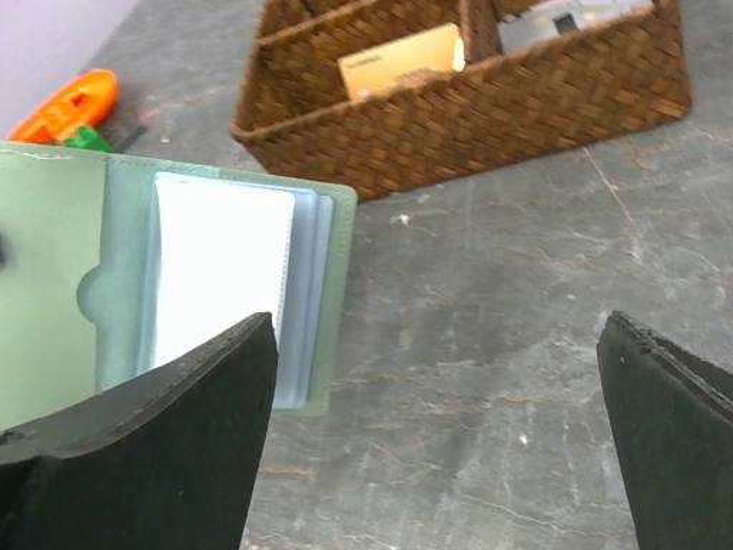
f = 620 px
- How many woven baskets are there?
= There is one woven basket.
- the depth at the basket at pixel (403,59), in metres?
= 0.407
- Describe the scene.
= A brown woven container with compartments sits on a grey, marble-patterned surface, with a yellowish card-like item and a grey object inside. To the left lies an open green wallet-like holder with clear sleeves and a white insert, near an orange and green object. Two dark gripper jaws reach in from the bottom corners.
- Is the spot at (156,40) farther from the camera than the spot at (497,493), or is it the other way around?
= spot at (156,40)
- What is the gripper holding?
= Nothing; its jaws are open.
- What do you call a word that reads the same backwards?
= A palindrome.
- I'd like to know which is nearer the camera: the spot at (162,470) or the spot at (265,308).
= spot at (162,470)
